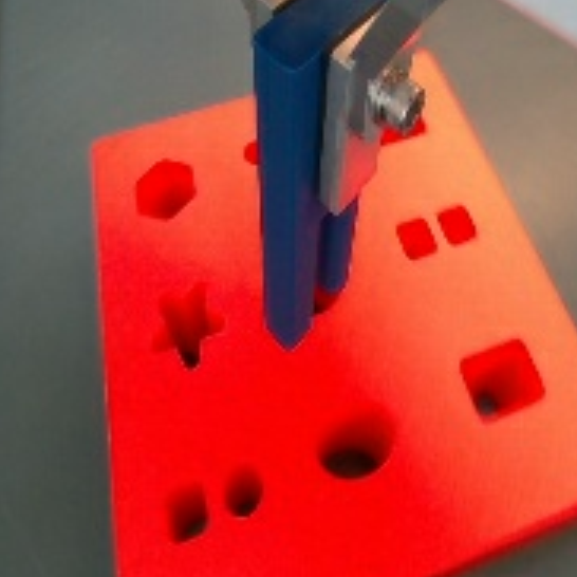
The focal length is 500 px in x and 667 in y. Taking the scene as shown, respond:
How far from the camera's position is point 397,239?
27.3 cm

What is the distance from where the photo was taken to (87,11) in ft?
1.45

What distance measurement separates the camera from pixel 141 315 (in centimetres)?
25.6

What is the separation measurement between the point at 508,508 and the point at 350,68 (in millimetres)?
171

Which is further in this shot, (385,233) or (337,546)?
(385,233)

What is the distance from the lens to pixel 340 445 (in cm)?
25.9

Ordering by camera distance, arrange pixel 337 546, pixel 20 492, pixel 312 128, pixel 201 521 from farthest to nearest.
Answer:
pixel 20 492
pixel 201 521
pixel 337 546
pixel 312 128

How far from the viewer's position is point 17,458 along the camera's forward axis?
10.92 inches

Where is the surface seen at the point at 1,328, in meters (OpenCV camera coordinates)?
(-0.181, 0.019, 0.310)

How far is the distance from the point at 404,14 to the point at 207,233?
0.613 ft

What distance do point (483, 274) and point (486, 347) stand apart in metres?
0.03

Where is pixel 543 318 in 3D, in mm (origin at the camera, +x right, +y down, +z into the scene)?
(130, 11, 253)

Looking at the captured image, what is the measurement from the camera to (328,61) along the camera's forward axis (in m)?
0.12

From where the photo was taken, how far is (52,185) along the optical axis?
1.171ft

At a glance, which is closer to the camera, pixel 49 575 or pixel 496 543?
pixel 496 543

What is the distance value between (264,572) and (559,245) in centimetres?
25.3

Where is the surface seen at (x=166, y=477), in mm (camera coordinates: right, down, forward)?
(-54, 63, 224)

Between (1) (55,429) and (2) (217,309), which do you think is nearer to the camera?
(2) (217,309)

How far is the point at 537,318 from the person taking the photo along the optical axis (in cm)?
25.3

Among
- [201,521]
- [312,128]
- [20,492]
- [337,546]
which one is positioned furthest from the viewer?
[20,492]

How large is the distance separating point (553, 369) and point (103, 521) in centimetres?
23.5

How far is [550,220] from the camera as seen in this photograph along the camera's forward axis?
340 mm

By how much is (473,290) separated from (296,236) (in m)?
0.15
